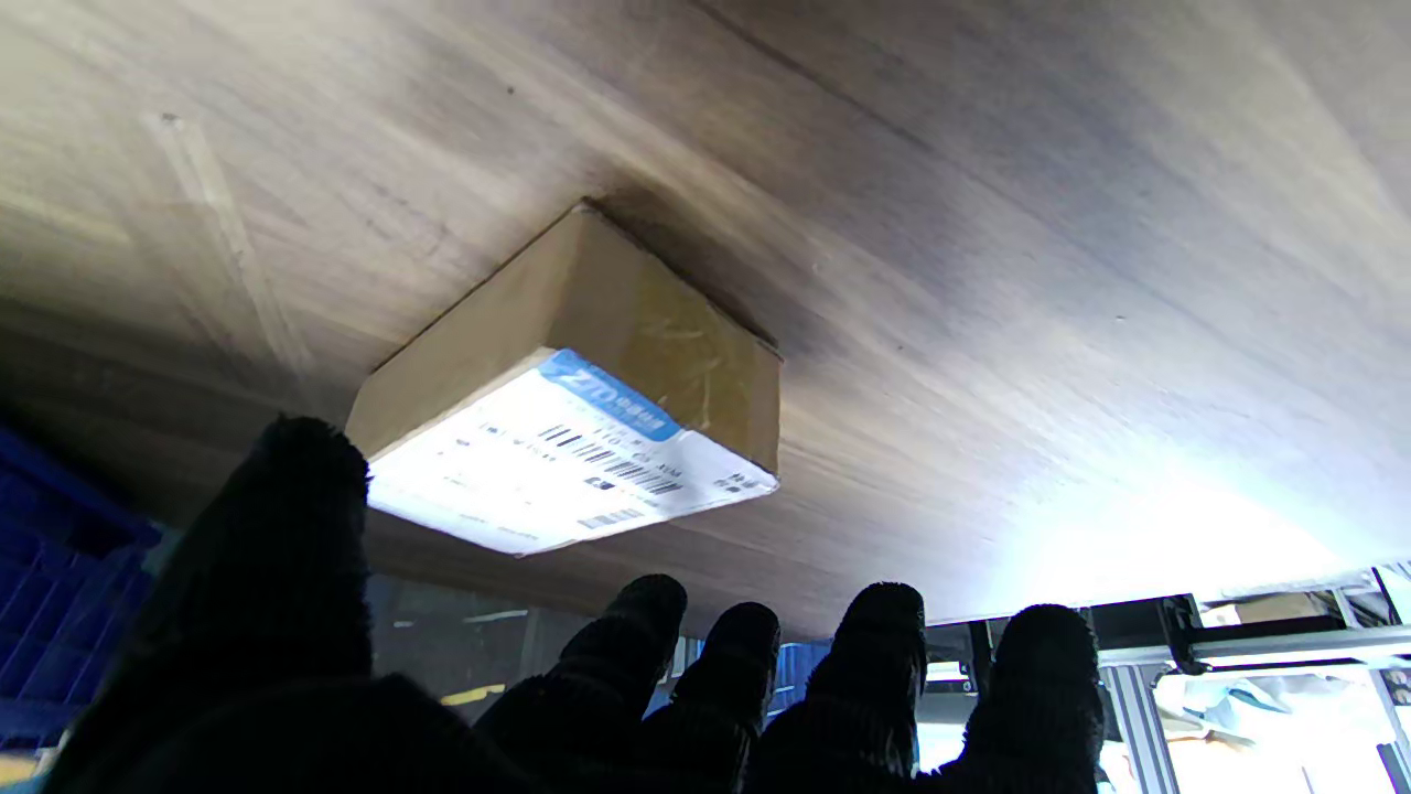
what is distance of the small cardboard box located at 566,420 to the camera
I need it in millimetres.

~143 mm

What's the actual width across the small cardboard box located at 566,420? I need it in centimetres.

~8.5 cm

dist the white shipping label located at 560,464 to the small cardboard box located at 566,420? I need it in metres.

~0.024 m

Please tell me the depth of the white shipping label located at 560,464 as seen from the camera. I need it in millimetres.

~162 mm

